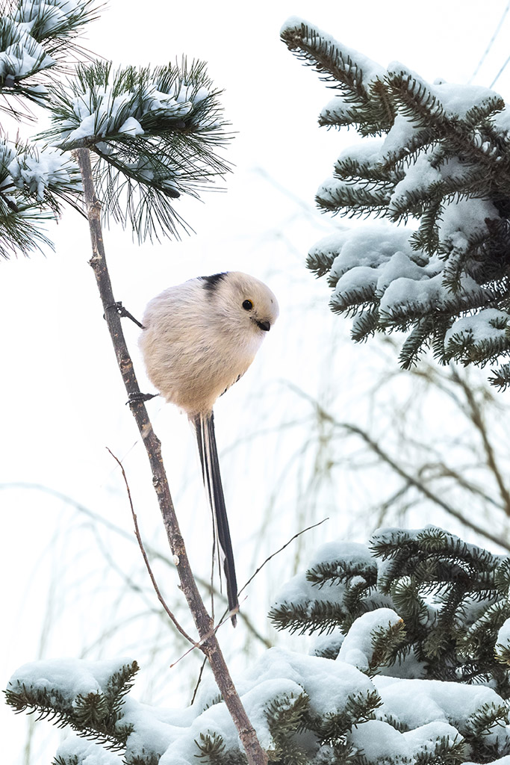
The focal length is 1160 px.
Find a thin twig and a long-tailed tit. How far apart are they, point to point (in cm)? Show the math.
Thin twig: pixel (146, 559), depth ~ 40.3 cm
Long-tailed tit: pixel (206, 365), depth ~ 48.6 cm
Gap across the image ~ 7.0 cm
Depth gap = 48.6 - 40.3 = 8.3 cm
Total distance = sqrt(gap across the image**2 + depth gap**2) = sqrt(7.0**2 + 8.3**2) = 10.9 cm
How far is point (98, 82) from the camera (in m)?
0.509
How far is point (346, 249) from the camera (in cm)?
53.4
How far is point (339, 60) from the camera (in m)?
0.466
